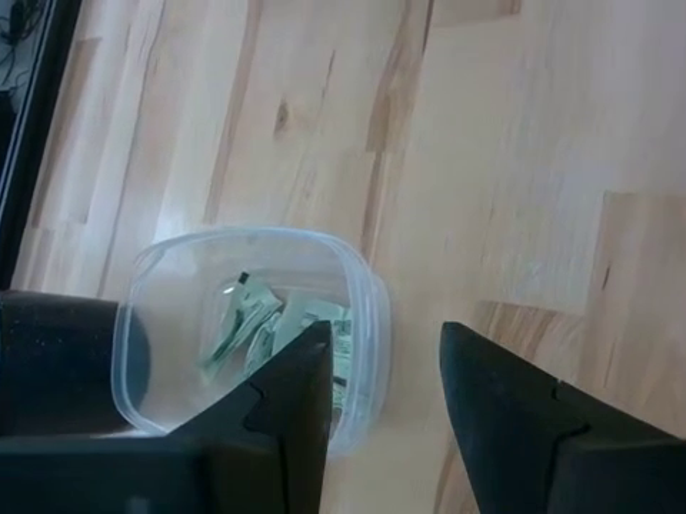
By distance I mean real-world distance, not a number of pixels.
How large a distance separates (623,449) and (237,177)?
0.852ft

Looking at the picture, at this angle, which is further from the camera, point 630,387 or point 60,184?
point 60,184

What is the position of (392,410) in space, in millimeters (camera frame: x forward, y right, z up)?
(204, 22, -68)

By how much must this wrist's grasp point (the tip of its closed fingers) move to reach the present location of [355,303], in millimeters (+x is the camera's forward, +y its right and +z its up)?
(93, -5, 0)

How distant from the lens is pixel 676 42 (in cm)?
17.1

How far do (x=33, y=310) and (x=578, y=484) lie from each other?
27.3 cm

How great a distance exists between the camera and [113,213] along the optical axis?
34.2 cm

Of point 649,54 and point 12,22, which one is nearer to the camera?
point 649,54

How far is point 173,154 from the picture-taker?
316 mm

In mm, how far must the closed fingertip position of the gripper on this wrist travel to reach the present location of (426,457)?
108

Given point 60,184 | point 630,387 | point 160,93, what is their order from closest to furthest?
point 630,387 < point 160,93 < point 60,184

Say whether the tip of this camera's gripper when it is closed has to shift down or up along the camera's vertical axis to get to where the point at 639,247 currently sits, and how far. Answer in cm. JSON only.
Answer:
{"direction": "up", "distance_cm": 2.4}

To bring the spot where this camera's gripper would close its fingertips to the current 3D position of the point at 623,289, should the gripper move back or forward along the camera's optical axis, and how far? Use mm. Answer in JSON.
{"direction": "forward", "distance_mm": 57}

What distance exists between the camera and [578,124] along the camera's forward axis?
0.18 metres

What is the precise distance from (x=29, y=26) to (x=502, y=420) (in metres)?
3.27

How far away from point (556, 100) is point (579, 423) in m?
0.17

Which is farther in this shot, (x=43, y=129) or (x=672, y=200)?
(x=43, y=129)

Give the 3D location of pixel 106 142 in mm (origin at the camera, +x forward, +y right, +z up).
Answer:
(363, -186, 90)

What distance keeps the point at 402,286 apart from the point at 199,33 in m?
0.24

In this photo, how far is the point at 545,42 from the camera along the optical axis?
19.6cm

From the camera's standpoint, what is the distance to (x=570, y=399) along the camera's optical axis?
0.07 metres

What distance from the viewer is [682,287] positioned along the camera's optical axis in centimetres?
15.7

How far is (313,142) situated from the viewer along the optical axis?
254mm

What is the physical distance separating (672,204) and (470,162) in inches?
3.05

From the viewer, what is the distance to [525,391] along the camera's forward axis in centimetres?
7.0

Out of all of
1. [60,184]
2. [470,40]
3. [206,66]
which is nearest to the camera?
[470,40]

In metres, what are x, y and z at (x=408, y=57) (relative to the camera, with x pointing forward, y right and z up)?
(0.231, 0.032, 0.100)
